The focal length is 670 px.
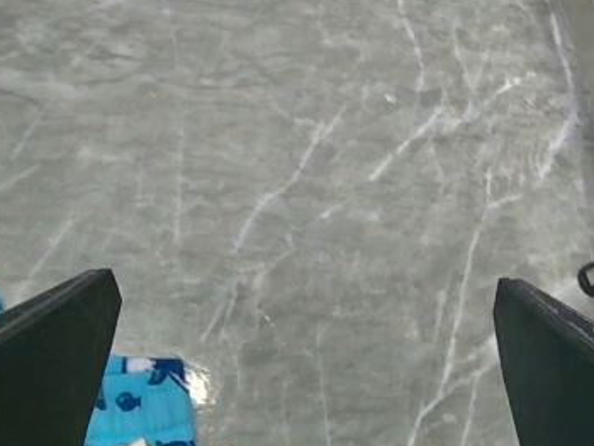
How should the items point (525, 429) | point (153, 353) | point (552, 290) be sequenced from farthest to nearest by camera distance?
1. point (552, 290)
2. point (153, 353)
3. point (525, 429)

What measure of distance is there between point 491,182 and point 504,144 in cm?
3.4

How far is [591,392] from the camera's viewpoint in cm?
9.3

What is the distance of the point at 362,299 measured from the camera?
1.319ft

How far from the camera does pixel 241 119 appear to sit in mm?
432

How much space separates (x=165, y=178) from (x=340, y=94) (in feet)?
0.44

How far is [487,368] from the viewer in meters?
0.40

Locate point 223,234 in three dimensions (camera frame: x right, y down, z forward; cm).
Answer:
(-4.4, 0.7, 40.1)

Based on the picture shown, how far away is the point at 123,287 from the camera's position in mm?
378

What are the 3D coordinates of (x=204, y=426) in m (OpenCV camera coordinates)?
(-0.049, 0.109, 0.359)

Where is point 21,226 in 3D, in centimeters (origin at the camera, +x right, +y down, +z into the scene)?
(-15.5, 0.2, 38.0)

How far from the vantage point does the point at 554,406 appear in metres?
0.11

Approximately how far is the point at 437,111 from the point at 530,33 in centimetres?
11.8

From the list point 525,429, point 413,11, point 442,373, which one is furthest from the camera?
point 413,11

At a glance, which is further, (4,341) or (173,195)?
(173,195)

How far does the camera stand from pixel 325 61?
46.1cm

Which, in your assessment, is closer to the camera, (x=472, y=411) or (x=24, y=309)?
(x=24, y=309)

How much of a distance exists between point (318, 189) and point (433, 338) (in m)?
0.12

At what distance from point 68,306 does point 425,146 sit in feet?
1.17

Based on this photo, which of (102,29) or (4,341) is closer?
(4,341)

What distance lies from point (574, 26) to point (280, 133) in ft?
0.75

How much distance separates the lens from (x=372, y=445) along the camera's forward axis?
37.1 centimetres

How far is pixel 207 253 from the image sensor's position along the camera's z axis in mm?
395
